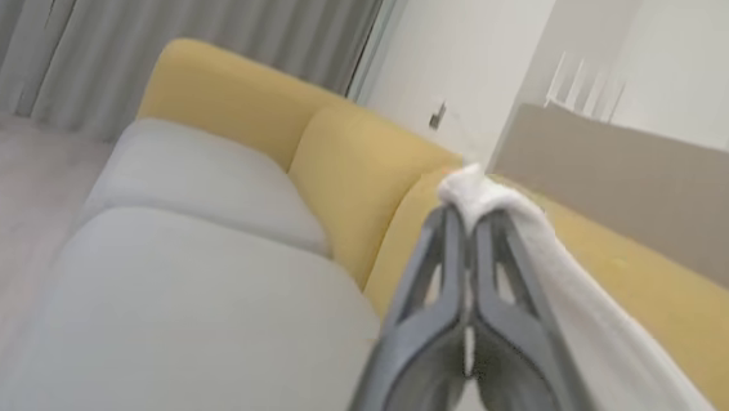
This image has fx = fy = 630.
Measured from the camera, pixel <441, 103> is 227 cm away.
Measured from the camera, pixel <495, 19> is 206 cm away.
Measured from the camera, pixel <57, 321> is 82 cm away.
Measured from the camera, pixel <152, 86> is 265 cm away.
